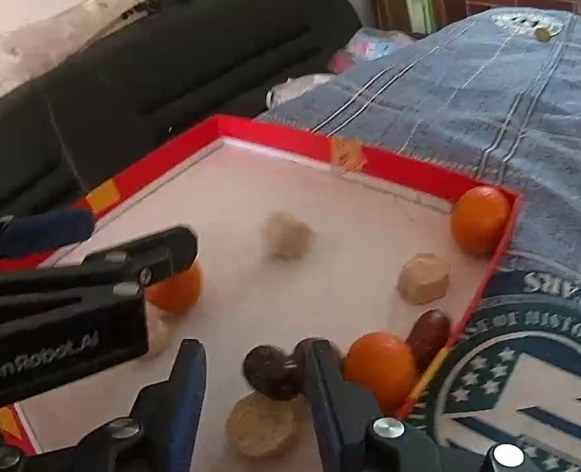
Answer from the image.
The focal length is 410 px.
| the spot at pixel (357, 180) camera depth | 0.267 metres |
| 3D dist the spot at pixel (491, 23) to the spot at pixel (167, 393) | 0.654 metres |
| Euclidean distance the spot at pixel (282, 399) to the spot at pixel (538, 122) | 0.300 metres |
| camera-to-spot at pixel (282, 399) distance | 0.139 metres |
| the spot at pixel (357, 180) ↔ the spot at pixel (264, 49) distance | 0.936 metres |
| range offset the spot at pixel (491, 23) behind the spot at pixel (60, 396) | 0.336 metres |
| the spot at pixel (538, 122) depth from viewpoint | 0.286 metres |
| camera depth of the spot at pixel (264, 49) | 1.058 metres |
